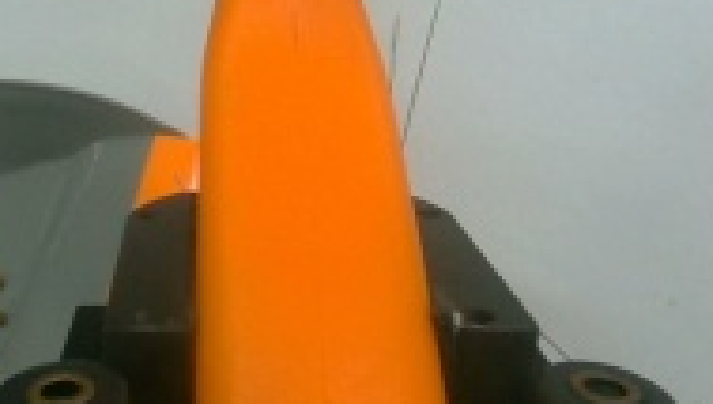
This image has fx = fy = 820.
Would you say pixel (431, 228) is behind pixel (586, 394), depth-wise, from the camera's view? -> Yes
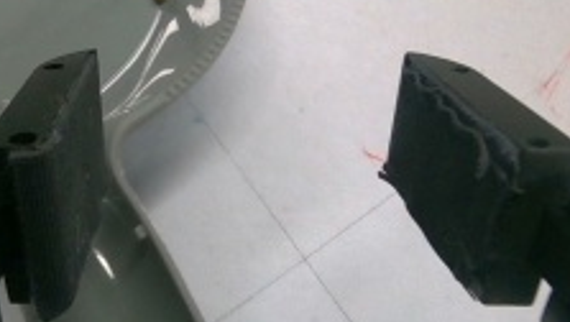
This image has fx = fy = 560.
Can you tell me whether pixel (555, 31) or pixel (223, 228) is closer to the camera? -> Pixel (223, 228)
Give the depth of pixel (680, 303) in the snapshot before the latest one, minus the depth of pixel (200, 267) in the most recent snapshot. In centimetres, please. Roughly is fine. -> 5 centimeters
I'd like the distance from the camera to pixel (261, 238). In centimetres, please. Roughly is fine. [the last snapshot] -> 15 centimeters
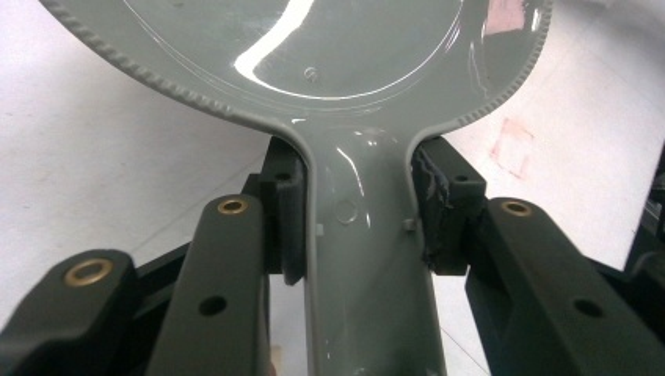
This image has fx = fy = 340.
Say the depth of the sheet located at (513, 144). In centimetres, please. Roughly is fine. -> 23 centimeters
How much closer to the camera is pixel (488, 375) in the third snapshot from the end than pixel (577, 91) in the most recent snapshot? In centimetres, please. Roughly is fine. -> 20 centimeters
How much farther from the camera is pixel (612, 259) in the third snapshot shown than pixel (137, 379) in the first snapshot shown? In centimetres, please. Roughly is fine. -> 14 centimeters
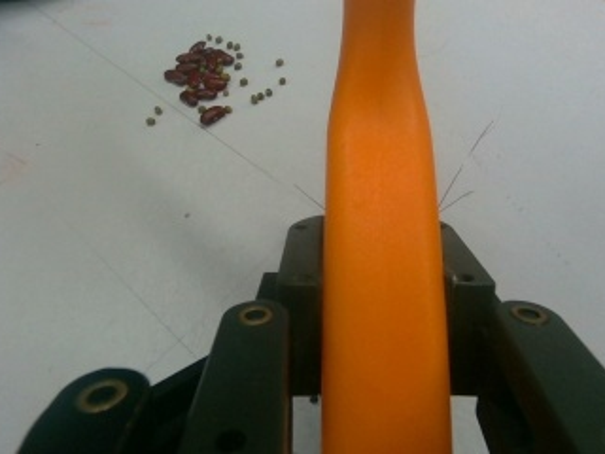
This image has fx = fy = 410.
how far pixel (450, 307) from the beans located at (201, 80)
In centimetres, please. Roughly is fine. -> 25 centimeters
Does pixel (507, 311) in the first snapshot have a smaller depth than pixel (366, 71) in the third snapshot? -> Yes
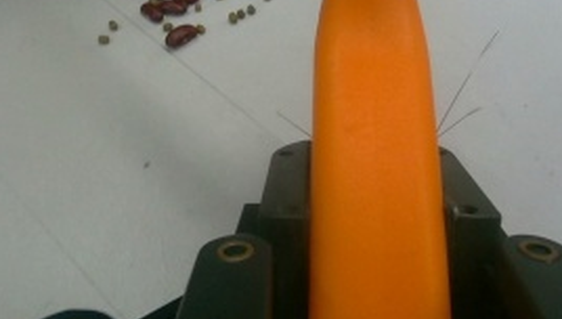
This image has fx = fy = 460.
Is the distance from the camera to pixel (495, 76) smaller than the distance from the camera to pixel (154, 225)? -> No
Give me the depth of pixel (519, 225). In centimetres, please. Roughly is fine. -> 18 centimeters
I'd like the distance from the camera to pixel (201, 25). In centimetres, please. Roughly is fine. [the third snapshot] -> 10 centimeters
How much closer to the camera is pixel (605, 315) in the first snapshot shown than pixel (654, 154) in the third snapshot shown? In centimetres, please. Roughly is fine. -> 8 centimeters
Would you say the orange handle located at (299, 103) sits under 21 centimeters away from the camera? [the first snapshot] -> Yes
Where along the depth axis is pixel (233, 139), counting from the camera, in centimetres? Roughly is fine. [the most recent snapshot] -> 21 centimeters
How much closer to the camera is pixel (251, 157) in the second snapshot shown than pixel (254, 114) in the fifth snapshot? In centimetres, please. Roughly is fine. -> 5 centimeters
